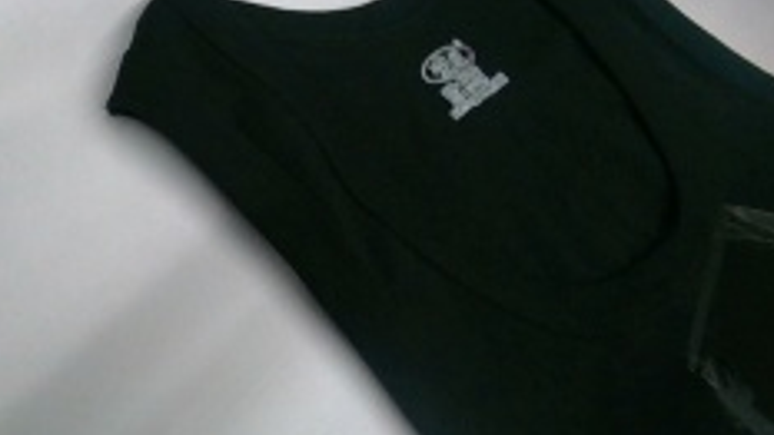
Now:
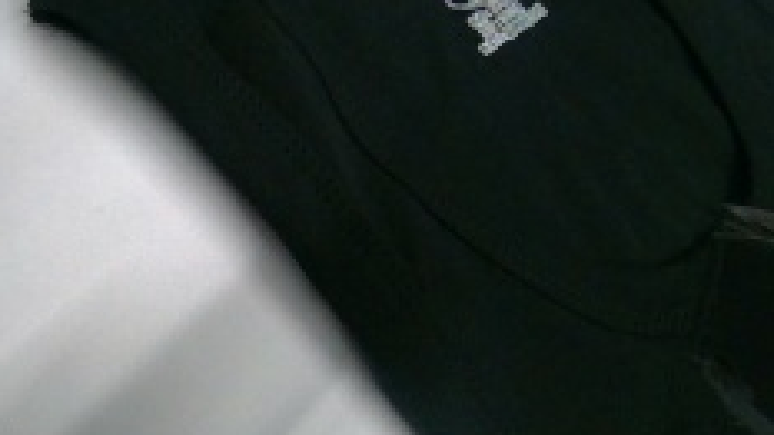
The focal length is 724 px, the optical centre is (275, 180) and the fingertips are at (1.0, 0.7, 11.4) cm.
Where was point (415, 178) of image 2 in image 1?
[397, 220]
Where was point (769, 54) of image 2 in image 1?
[702, 105]
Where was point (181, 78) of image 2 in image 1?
[217, 152]
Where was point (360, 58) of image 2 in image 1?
[353, 127]
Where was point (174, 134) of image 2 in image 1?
[214, 195]
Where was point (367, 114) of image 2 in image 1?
[359, 172]
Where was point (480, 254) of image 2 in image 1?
[448, 276]
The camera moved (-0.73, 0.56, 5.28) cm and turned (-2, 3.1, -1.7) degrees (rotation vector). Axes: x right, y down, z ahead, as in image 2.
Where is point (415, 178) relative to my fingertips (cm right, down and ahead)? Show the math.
Same point in image 1: (397, 220)
Lens distortion: small
Without the rotation = (397, 220) rotated by (2, -3.1, 1.7) degrees = (356, 197)
Disparity in x = 356 - 415 = -59 px
Pixels from centre = 356 - 275 = 81 px
Depth = (focal length * move right - pixels from centre * move ahead) / disparity = (724 * (-0.73) - 81 * 5.28) / (-59) = (-528.52 - 427.68) / (-59) = -956.2 / (-59) = 16.2 cm
Right of the camera = (x - centre x) * depth / focal length = (415 - 275) * 16.2 / 724 = 3.1 cm
Down from the camera = (y - centre y) * depth / focal length = (178 - 180) * 16.2 / 724 = 0.0 cm
From the fingertips = (right, down, depth) - fingertips = (3.1, 0.0, 16.2) - (1.0, 0.7, 11.4) = (2.1, -0.7, 4.8) cm
Is that point where the fingertips would close? no
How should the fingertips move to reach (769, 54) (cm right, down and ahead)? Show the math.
Same point in image 1: (702, 105)
Lens distortion: small
Without the rotation = (702, 105) rotated by (2, -3.1, 1.7) degrees = (655, 94)
Disparity in x = 655 - 769 = -114 px
Pixels from centre = 655 - 275 = 380 px
Depth = (focal length * move right - pixels from centre * move ahead) / disparity = (724 * (-0.73) - 380 * 5.28) / (-114) = (-528.52 - 2006.4) / (-114) = -2534.92 / (-114) = 22.2 cm
Right of the camera ≈ 15.3 cm
Down from the camera ≈ -3.9 cm
From the fingertips = (right, down, depth) - fingertips = (15.3, -3.9, 22.2) - (1.0, 0.7, 11.4) = (14.3, -4.6, 10.8) cm
Is that point where the fingertips would close? no
